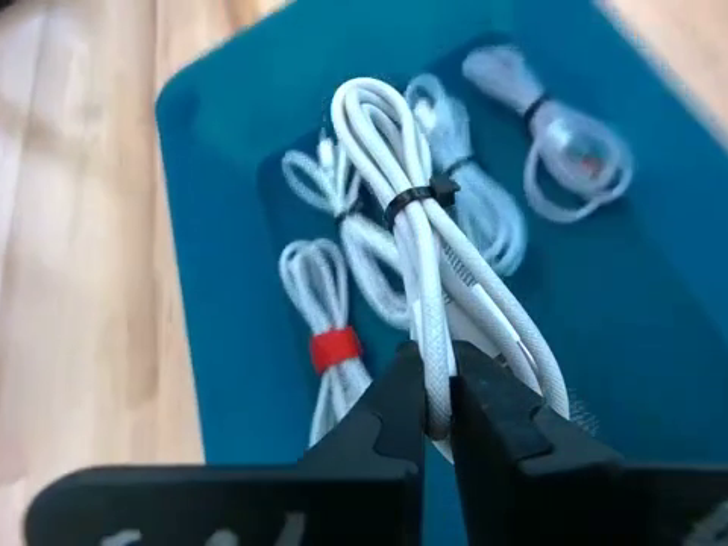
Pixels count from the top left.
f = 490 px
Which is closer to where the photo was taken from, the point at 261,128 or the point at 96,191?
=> It looks like the point at 261,128 is nearer.
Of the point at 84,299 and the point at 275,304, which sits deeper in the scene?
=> Looks like the point at 84,299.
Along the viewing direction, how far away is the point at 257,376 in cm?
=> The camera is 22.0 cm from the point at 257,376.
